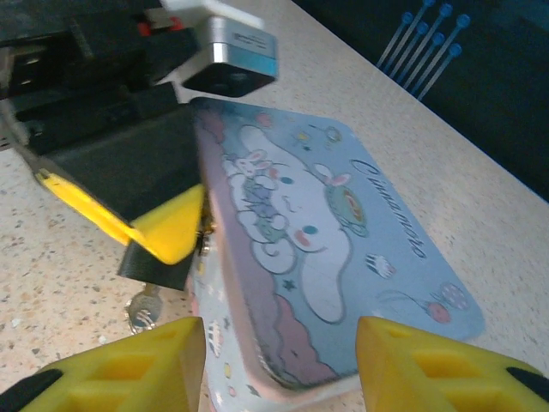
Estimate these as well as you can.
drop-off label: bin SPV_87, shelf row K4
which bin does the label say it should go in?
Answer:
it should go in bin SPV_87.
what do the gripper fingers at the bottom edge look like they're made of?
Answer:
probably plastic
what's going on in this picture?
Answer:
a pastel box with a cartoon character on its lid sits on a speckled surface, with a black and yellow robot gripper reaching in beside it.
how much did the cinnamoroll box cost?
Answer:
i can't tell the price from a photo.
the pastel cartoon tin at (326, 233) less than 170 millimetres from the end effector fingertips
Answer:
Yes.
